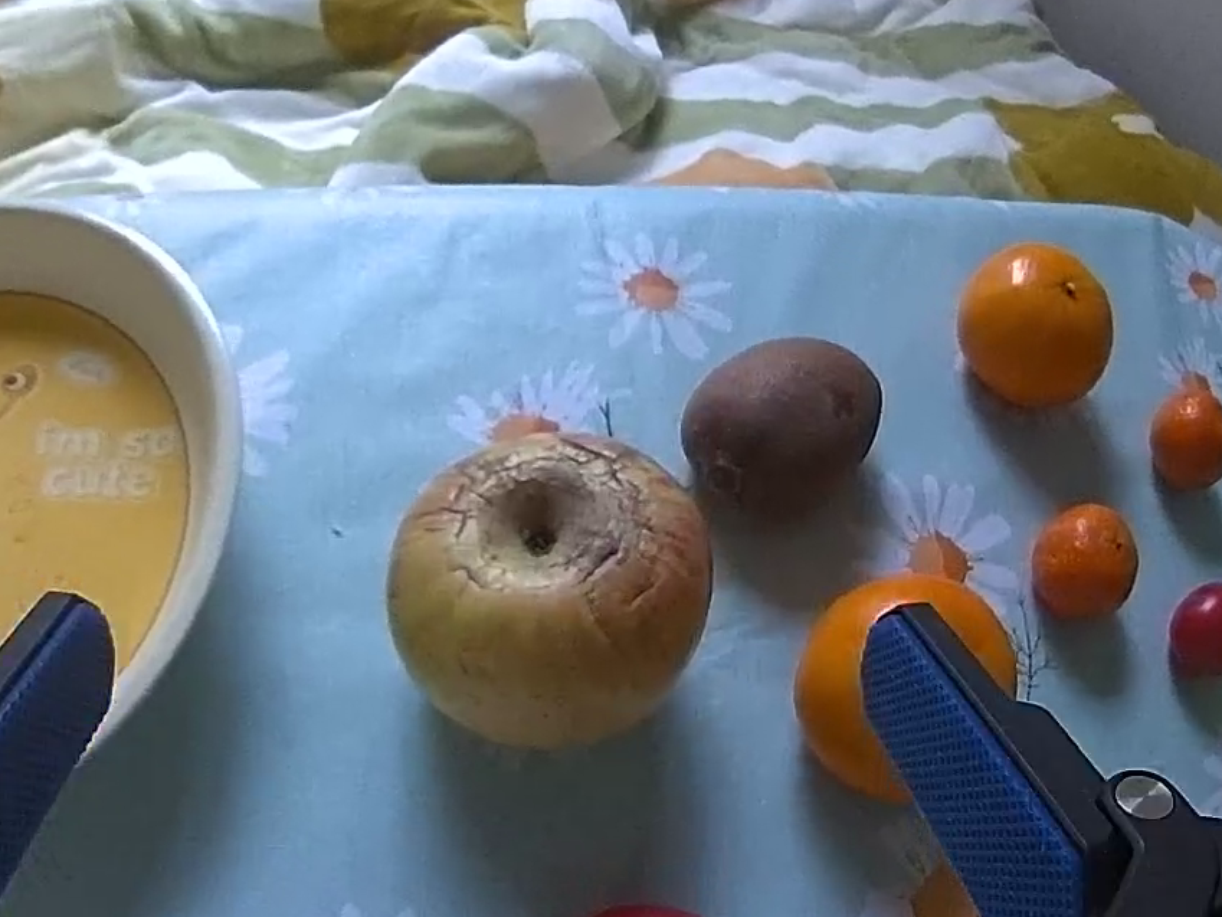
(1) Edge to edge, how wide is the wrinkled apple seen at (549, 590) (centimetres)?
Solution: The real width of the wrinkled apple seen at (549, 590) is roughly 6.8cm.
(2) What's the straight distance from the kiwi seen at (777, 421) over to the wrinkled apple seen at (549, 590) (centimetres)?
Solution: In the real scene, the kiwi seen at (777, 421) and the wrinkled apple seen at (549, 590) are separated by 9.4cm, point to point.
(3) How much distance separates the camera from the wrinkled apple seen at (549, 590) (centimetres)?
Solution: The wrinkled apple seen at (549, 590) appears at a camera distance of 16.9cm.
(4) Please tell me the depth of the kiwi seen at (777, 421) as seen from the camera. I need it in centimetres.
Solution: The kiwi seen at (777, 421) appears at a camera distance of 23.0cm.
